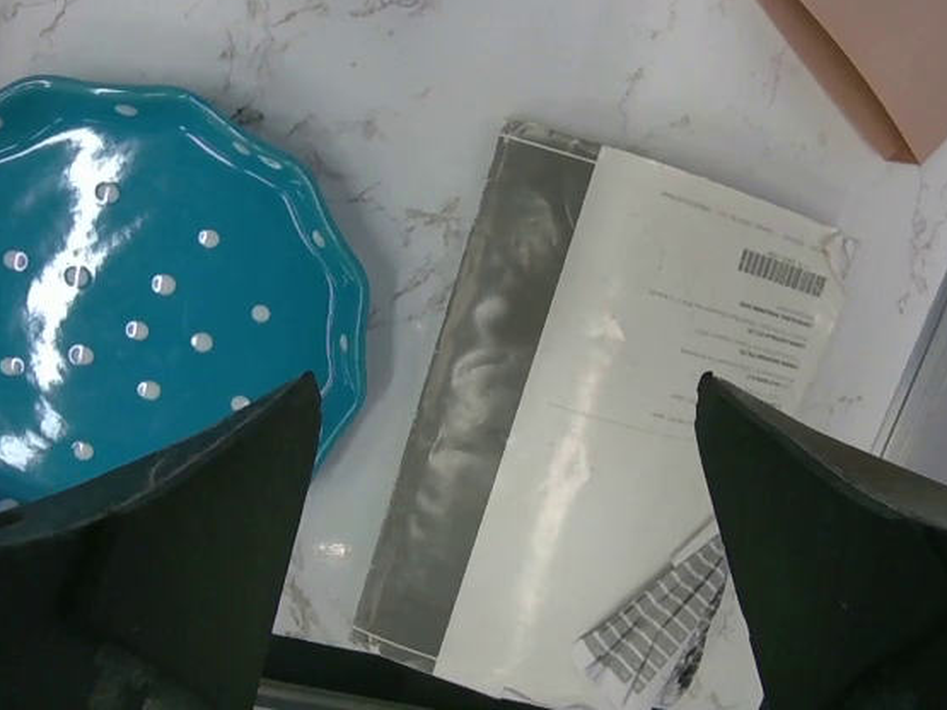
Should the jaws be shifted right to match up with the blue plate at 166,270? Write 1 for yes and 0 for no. 0
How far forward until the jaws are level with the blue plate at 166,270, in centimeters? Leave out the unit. 10.7
